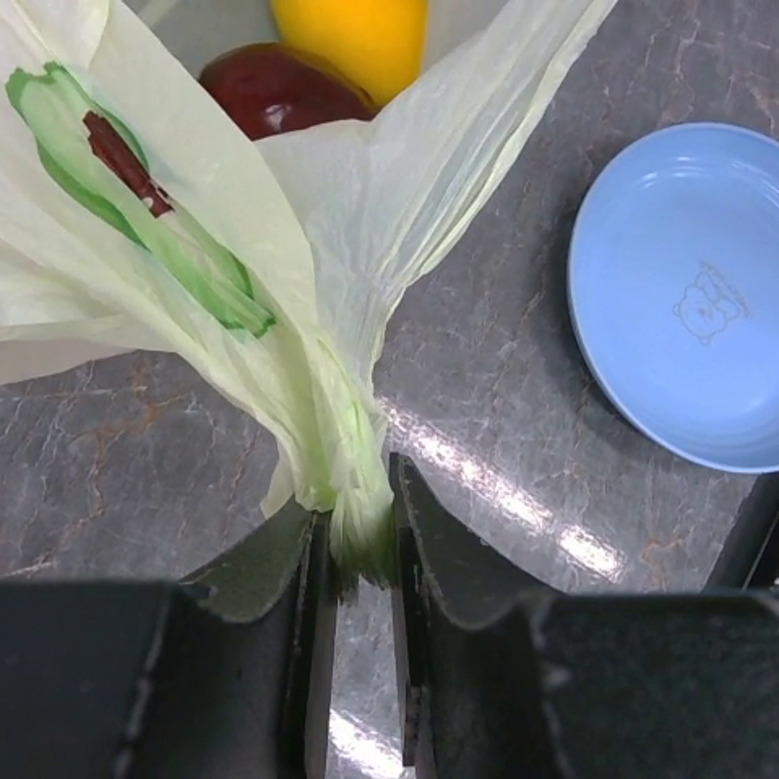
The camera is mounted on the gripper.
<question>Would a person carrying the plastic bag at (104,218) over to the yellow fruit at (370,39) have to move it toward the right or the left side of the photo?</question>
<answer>right</answer>
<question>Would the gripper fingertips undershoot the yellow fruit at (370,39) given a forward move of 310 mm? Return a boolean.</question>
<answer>false</answer>
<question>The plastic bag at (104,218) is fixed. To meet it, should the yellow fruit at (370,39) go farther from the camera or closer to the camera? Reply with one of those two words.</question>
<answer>closer</answer>
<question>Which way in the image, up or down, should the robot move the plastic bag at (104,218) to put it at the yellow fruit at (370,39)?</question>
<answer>up</answer>
